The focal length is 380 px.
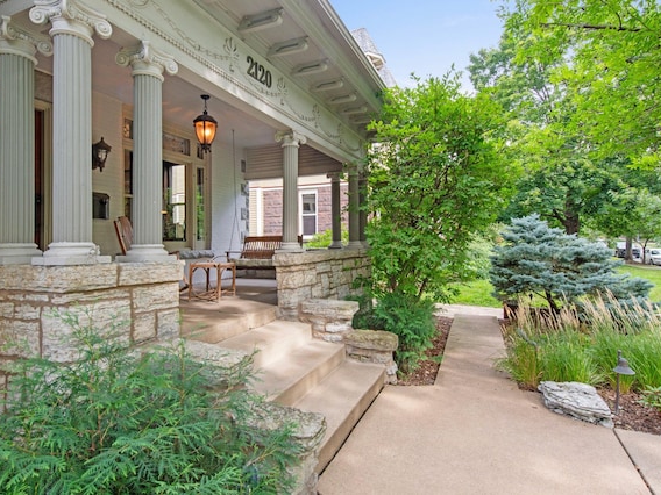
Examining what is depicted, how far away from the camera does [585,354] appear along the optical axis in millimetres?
3675

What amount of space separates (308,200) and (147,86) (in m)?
8.89

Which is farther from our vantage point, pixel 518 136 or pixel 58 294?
pixel 518 136

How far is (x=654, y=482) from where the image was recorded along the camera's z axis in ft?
7.01

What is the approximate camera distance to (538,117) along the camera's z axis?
12.1 metres

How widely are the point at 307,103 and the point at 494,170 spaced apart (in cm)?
242

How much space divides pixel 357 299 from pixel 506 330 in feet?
7.89

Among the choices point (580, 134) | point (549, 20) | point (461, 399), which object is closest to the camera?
point (461, 399)

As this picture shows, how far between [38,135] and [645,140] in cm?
662

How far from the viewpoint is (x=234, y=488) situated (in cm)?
148

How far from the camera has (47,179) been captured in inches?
156

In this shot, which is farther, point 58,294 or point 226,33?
point 226,33

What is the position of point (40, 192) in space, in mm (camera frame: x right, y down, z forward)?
(-3093, -589, 3967)

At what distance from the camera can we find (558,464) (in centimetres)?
233

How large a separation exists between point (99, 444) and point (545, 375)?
143 inches

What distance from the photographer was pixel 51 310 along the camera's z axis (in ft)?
6.39

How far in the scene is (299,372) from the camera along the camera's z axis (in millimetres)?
2934

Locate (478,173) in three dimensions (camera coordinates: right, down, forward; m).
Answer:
(1.70, -0.85, 4.39)

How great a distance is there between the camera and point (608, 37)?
11.8ft

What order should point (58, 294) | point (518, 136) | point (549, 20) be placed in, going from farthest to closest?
point (518, 136), point (549, 20), point (58, 294)

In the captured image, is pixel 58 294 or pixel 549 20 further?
pixel 549 20

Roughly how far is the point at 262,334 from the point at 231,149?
448cm

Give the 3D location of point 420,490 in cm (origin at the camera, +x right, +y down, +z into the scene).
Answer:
(48, 129, 202)
